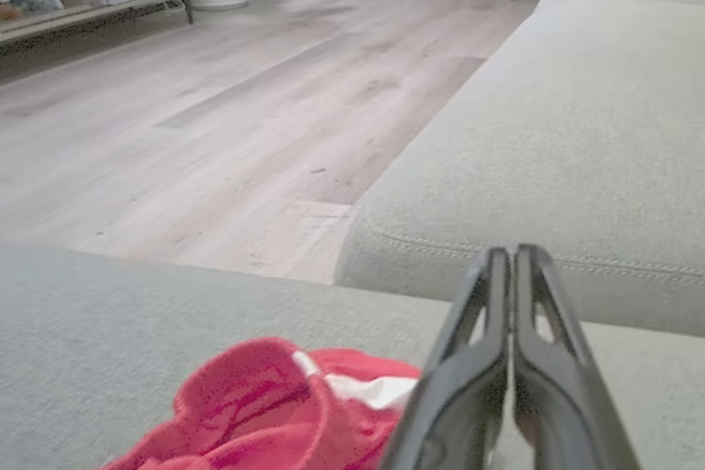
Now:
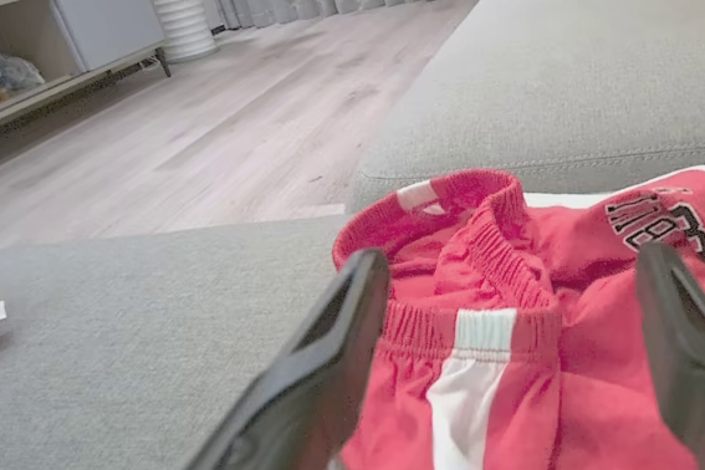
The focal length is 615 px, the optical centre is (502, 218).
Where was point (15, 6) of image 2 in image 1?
out of view
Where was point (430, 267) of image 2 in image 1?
hidden
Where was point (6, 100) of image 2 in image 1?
[19, 19]
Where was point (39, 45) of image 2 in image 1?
out of view
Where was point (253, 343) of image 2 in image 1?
out of view
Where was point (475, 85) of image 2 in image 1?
[506, 142]
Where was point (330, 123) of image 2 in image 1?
[344, 111]
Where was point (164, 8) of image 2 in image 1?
out of view
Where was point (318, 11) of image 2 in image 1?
out of view
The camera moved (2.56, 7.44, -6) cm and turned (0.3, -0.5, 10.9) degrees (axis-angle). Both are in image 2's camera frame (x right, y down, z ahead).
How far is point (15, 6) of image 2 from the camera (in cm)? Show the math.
Match in image 1: out of view, so can't triangulate
Depth by eye ~ 231.3 cm
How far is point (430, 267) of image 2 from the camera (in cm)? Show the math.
Match in image 1: hidden, so can't triangulate
Depth by eye ~ 29.6 cm
